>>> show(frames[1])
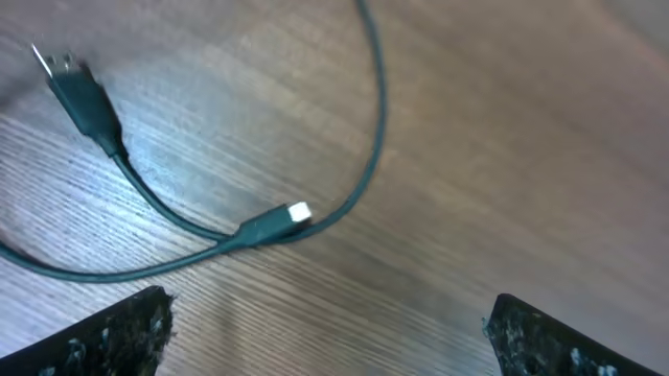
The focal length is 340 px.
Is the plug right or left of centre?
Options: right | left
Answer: left
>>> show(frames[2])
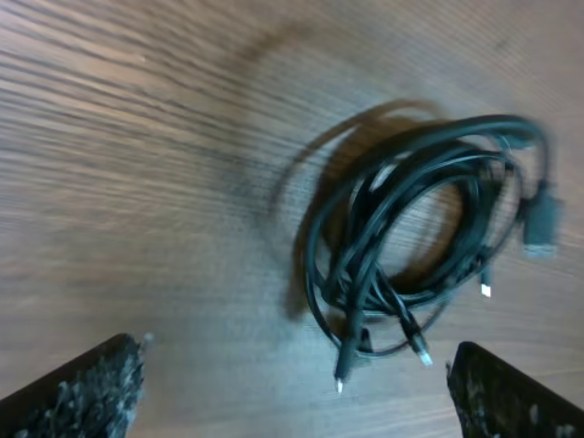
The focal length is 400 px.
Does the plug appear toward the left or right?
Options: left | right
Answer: right
